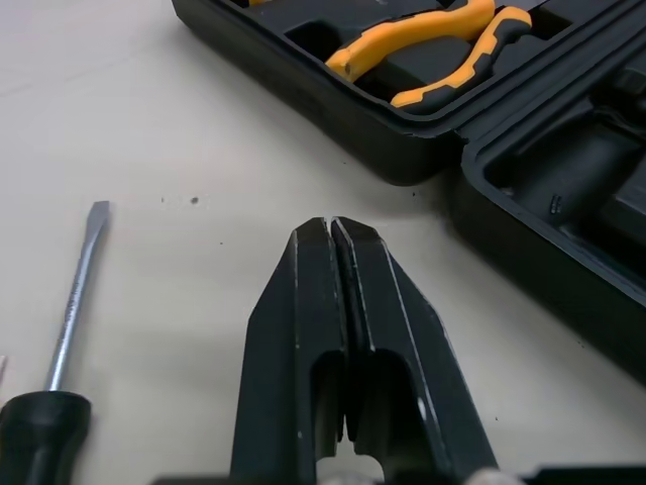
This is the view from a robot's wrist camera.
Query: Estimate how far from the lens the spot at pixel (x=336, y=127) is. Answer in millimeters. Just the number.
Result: 165
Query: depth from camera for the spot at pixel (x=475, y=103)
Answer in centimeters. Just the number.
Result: 14.5
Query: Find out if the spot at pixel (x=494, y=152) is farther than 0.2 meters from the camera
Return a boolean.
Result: false
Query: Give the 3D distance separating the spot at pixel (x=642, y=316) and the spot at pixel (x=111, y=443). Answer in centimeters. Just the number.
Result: 14.0
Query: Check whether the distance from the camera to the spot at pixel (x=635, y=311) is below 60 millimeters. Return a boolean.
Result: false
